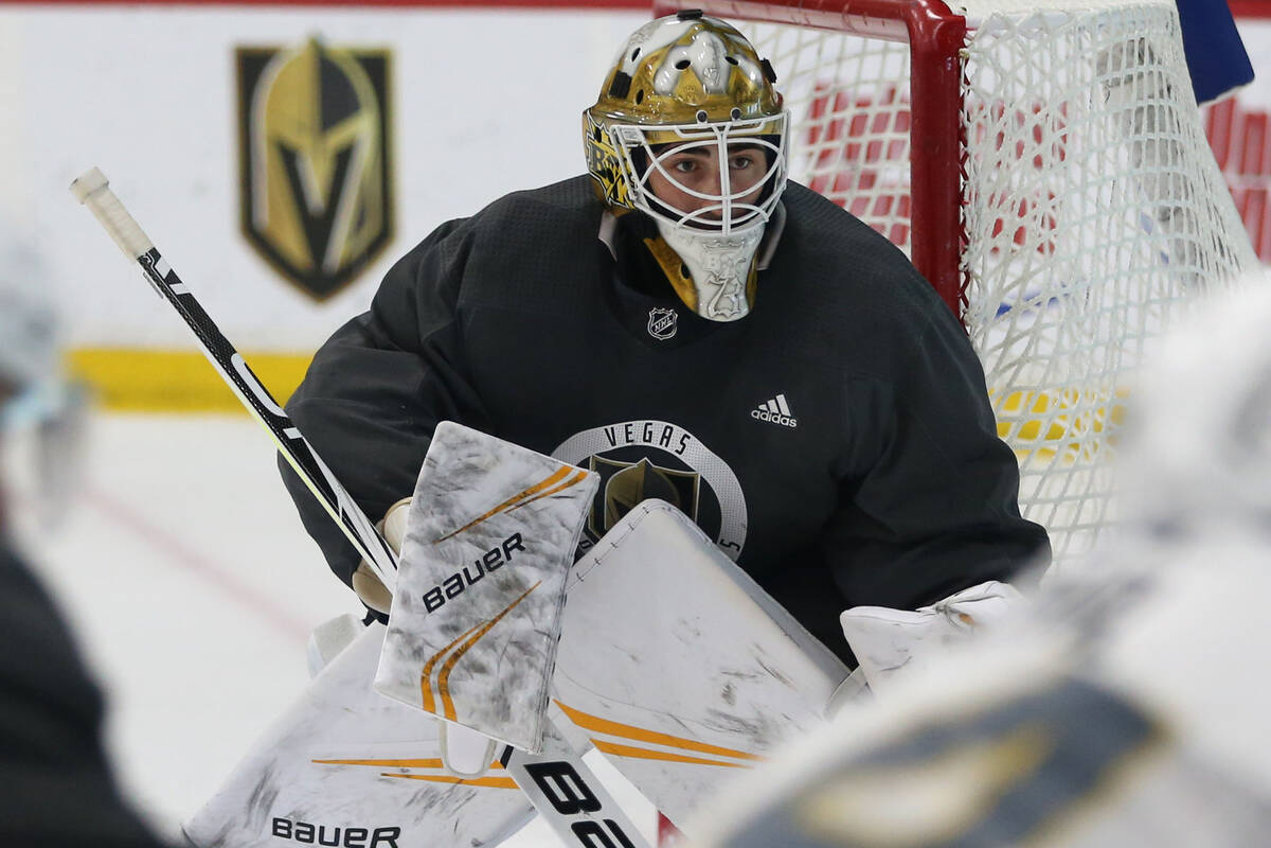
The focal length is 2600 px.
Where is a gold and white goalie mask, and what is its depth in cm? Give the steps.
Location: (694, 154)
Opposite edges: (668, 17), (722, 319)
Span in the image = √((722 - 668)² + (319 - 17)²) = 307 px
Actual span ≈ 38.1 cm
Distance from the camera = focal length × actual span / span in the image = 2600 × 38.1 / 307 = 322.7 cm
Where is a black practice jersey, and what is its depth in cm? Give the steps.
Location: (692, 400)
Opposite edges: (342, 330), (1016, 470)
Span in the image = √((1016 - 342)² + (470 - 330)²) = 688 px
Actual span ≈ 86.0 cm
Distance from the camera = focal length × actual span / span in the image = 2600 × 86.0 / 688 = 325.0 cm
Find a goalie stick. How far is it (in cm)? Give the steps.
Location: (239, 374)
Opposite edges: (83, 176), (395, 580)
Span in the image = √((395 - 83)² + (580 - 176)²) = 510 px
Actual span ≈ 61.0 cm
Distance from the camera = focal length × actual span / span in the image = 2600 × 61.0 / 510 = 311.0 cm
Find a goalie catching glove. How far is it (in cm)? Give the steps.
Location: (922, 630)
Opposite edges: (853, 652), (1021, 597)
Span in the image = √((1021 - 853)² + (652 - 597)²) = 177 px
Actual span ≈ 20.7 cm
Distance from the camera = focal length × actual span / span in the image = 2600 × 20.7 / 177 = 304.1 cm
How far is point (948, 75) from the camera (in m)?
3.377
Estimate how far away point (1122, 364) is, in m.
3.629
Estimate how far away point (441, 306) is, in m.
3.280
